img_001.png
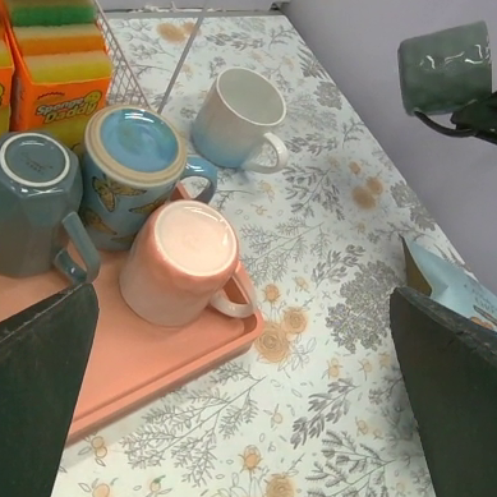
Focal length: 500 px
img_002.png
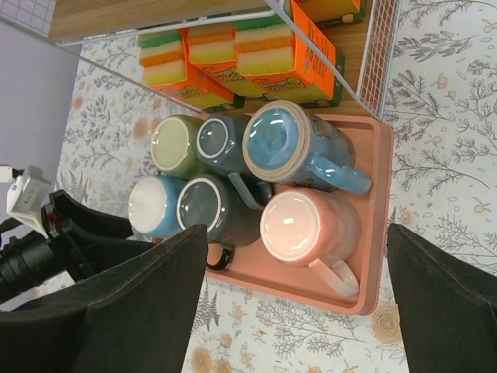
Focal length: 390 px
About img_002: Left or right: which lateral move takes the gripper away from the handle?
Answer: left
